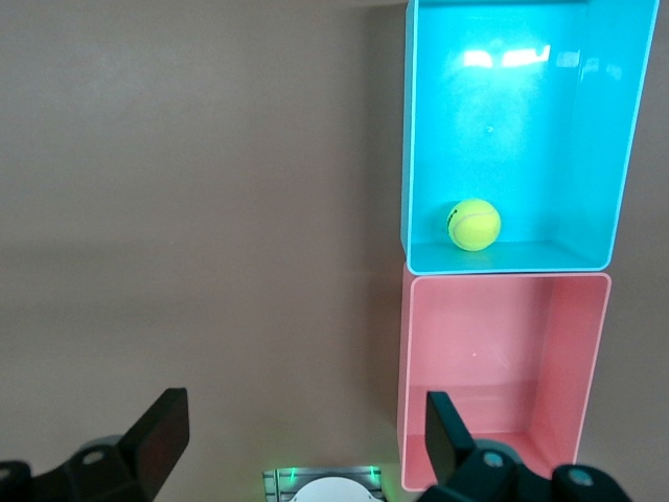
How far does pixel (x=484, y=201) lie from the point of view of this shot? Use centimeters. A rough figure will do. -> 52
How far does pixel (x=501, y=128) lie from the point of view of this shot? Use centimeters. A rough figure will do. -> 53
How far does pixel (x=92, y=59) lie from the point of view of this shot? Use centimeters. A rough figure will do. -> 49
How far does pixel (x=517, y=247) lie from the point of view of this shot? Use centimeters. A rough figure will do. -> 55
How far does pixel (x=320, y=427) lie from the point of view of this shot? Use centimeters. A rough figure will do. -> 65
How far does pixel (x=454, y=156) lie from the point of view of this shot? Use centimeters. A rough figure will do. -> 53
